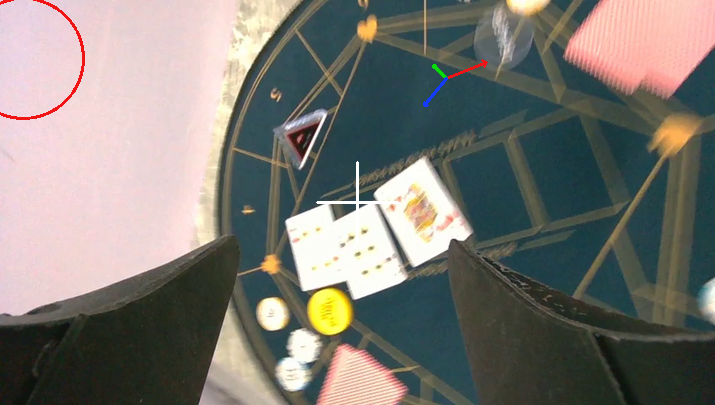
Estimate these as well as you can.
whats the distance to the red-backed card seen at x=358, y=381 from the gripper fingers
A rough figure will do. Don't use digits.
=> Thirty centimetres.
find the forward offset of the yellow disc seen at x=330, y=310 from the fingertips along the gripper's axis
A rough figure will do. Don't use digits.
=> Nine centimetres.
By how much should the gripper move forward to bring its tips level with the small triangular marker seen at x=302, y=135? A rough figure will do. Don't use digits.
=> Twenty-three centimetres.
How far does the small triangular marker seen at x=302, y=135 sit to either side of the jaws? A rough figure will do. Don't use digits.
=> Six centimetres to the left.
